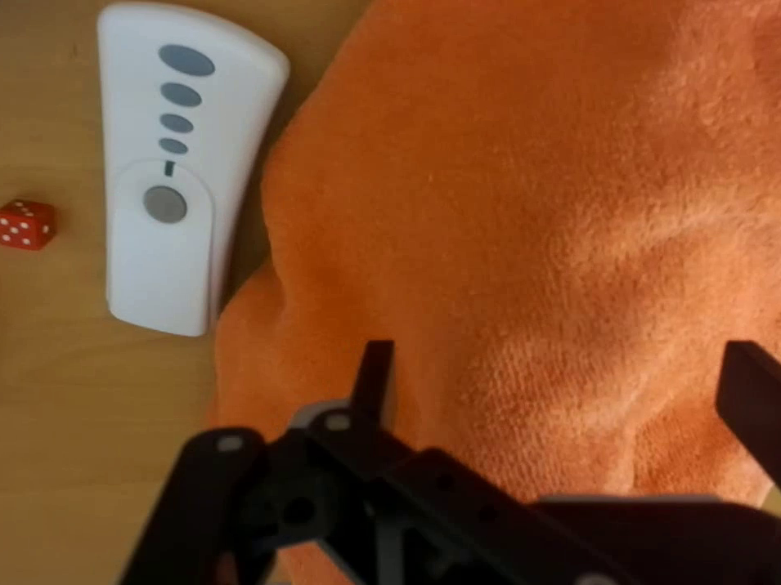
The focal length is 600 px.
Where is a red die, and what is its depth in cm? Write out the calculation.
Position in the image: (26, 226)
Endpoints: (22, 249), (27, 200)
Span in the image = √((27 - 22)² + (249 - 200)²) = 49 px
Physical span ≈ 2.0 cm
Depth = focal length × physical span / span in the image = 600 × 2.0 / 49 = 24.5 cm
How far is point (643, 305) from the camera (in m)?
0.17
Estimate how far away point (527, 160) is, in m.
0.17
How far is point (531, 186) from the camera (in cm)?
16.8
